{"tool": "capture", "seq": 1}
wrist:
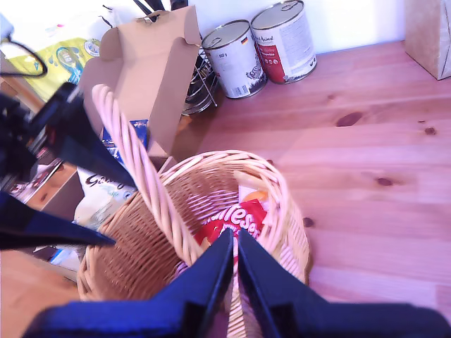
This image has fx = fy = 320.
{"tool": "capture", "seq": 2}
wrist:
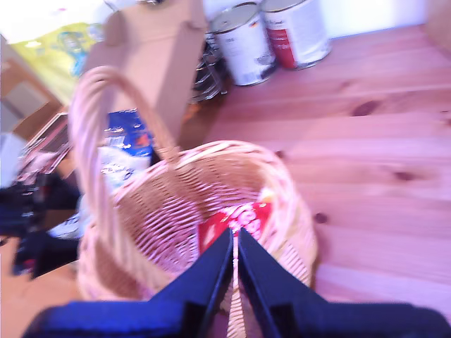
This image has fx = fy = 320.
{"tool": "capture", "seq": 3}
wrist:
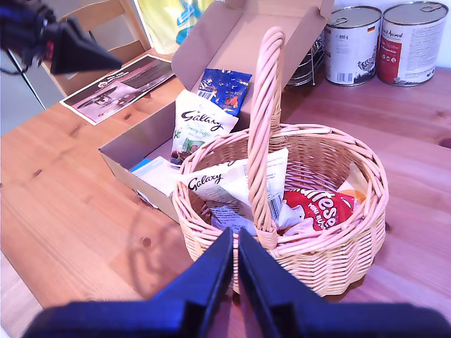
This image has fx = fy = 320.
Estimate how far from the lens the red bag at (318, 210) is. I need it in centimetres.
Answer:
34.6 centimetres, roughly.
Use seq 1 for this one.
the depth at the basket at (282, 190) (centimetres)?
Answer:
Maybe 28.2 centimetres.
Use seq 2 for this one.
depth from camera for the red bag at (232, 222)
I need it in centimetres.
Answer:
Around 32.9 centimetres.
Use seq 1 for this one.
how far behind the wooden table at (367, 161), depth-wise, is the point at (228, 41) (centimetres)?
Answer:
Looks like 15.2 centimetres.
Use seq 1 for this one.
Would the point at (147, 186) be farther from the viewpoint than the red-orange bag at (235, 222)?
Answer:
No.
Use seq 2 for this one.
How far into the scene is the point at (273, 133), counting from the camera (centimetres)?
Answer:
Looks like 49.0 centimetres.
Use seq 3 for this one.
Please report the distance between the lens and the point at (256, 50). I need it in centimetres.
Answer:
It's 55.8 centimetres away.
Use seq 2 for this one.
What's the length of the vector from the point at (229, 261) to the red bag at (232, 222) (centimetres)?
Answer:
It comes to 22.5 centimetres.
